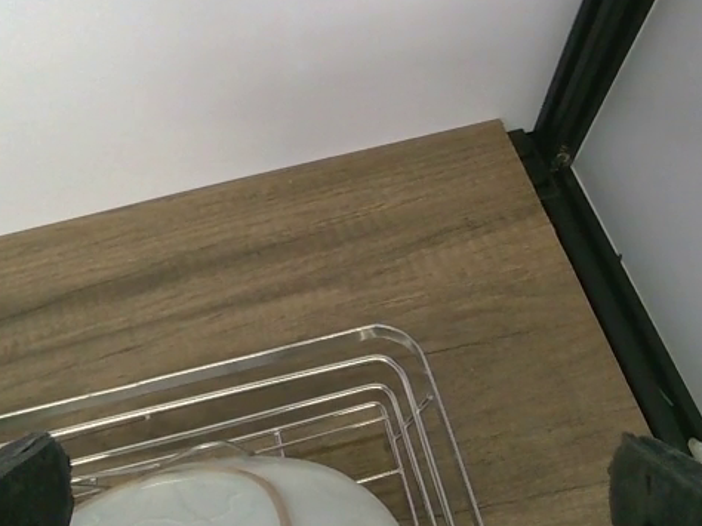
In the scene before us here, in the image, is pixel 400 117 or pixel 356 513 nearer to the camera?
pixel 356 513

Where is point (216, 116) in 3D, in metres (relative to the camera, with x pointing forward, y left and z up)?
(0.388, 0.091, 0.099)

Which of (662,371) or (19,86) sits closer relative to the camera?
(19,86)

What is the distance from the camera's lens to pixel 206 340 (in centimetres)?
38.8

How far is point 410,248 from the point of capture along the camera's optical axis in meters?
0.415

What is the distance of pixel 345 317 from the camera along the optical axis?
0.392 meters

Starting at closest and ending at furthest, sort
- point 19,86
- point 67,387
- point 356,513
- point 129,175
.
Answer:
point 356,513 → point 19,86 → point 67,387 → point 129,175

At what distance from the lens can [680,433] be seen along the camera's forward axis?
39.7 centimetres

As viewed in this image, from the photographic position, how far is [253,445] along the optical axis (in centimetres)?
35.5

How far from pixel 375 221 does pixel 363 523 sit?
23.2cm

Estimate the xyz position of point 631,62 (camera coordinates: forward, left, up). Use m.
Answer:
(0.389, -0.187, 0.133)

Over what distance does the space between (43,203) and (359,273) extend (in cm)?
23.9

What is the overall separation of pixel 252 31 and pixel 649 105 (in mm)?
259

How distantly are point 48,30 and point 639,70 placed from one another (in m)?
0.359

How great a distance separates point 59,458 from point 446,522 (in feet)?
0.938

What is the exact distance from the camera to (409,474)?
0.343m

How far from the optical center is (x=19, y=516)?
0.258 feet

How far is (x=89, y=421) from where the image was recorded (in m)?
0.364

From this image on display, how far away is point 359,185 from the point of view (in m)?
0.442

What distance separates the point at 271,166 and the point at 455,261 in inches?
6.24

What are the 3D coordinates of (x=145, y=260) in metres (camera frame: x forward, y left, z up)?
(0.419, 0.151, 0.002)

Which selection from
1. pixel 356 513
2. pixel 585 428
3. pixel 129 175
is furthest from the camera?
pixel 129 175

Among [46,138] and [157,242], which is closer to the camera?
[46,138]
